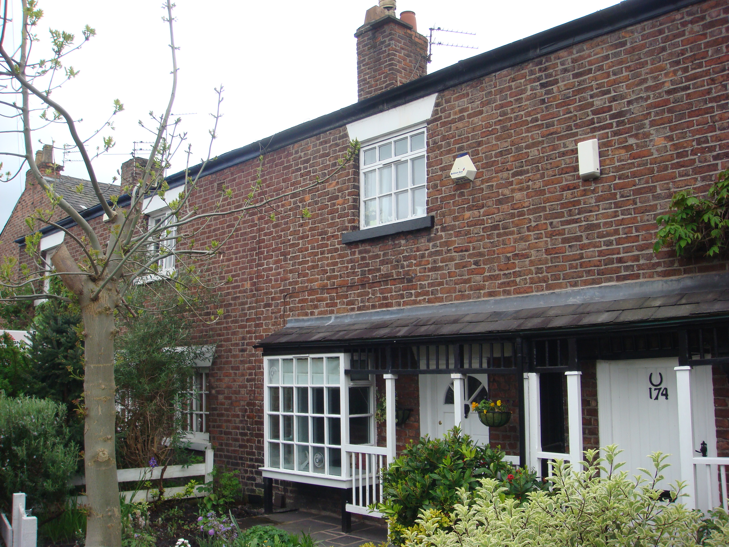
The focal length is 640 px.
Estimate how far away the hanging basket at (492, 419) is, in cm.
677.0
